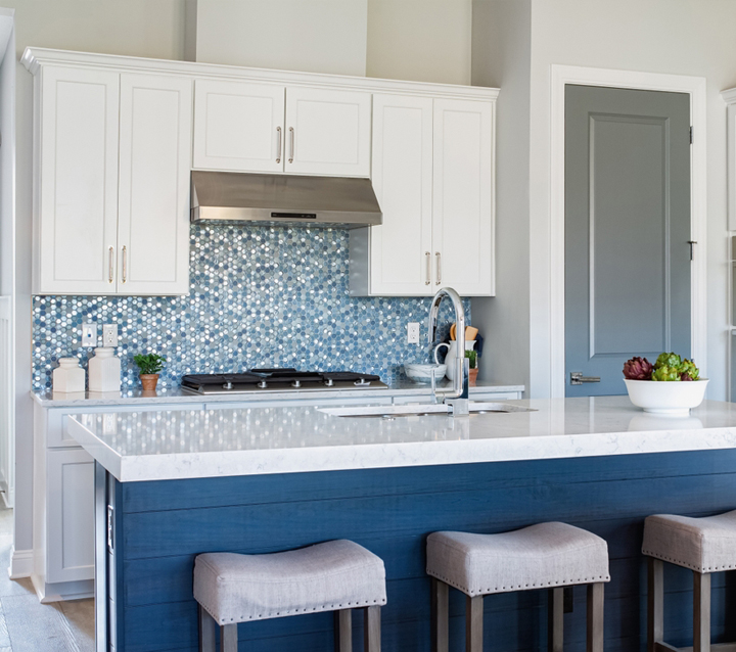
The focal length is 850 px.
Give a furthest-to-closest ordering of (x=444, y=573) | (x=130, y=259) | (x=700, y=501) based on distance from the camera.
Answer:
(x=130, y=259), (x=700, y=501), (x=444, y=573)

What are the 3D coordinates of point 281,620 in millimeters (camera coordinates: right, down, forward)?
(-230, 786, 2264)

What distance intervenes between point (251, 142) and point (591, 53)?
182 cm

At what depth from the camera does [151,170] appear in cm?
403

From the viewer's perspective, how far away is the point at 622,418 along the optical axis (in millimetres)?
2600

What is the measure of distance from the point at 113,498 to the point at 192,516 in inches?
8.2

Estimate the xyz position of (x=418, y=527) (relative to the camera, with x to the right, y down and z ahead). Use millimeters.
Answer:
(140, 560, 2355)

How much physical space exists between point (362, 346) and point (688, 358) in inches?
69.3

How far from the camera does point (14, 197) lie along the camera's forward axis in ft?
13.2

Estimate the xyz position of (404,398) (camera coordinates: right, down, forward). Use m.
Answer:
(0.18, 0.36, 4.20)

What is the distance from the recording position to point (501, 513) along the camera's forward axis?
2447 mm

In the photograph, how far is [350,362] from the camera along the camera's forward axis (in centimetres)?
467

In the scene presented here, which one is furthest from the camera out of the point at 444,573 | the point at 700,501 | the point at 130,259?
the point at 130,259

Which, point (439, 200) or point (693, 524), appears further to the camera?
point (439, 200)

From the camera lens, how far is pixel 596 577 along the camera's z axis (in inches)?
86.6

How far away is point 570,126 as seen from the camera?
14.4ft

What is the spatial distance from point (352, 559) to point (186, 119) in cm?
268

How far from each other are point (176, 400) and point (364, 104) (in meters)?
1.77

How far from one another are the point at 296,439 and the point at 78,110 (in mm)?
2474

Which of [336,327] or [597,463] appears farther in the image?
[336,327]

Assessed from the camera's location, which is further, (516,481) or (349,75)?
(349,75)

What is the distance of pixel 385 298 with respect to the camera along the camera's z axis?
4738 mm

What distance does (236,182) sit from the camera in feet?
13.5
